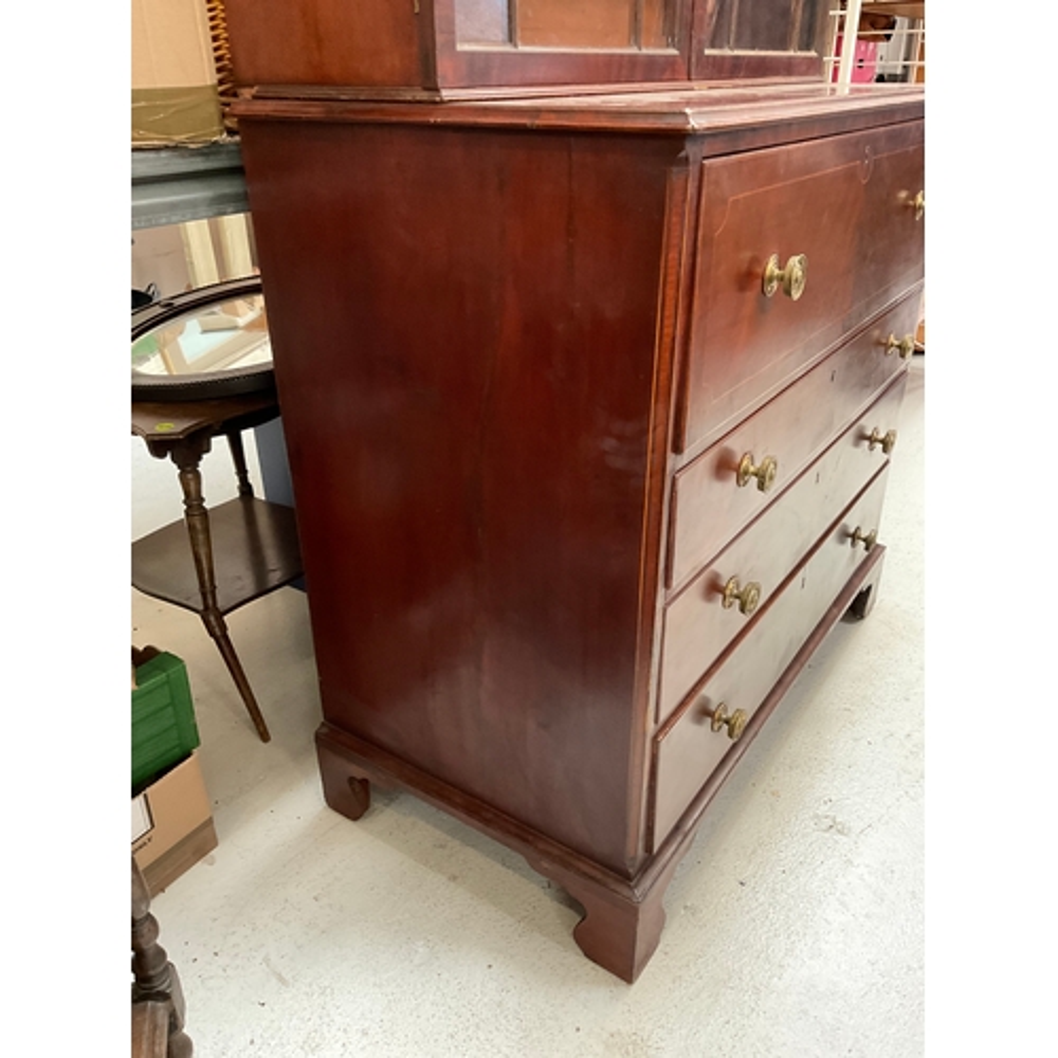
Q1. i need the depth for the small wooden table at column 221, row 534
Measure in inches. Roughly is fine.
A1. Roughly 99in.

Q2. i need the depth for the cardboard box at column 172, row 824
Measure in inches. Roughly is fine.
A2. Roughly 81in.

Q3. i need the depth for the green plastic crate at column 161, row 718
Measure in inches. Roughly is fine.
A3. Roughly 79in.

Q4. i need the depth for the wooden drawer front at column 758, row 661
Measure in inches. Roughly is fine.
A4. Roughly 81in.

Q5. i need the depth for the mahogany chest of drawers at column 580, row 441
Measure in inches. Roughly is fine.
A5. Roughly 63in.

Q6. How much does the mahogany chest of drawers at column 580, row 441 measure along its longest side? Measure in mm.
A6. Roughly 1082mm.

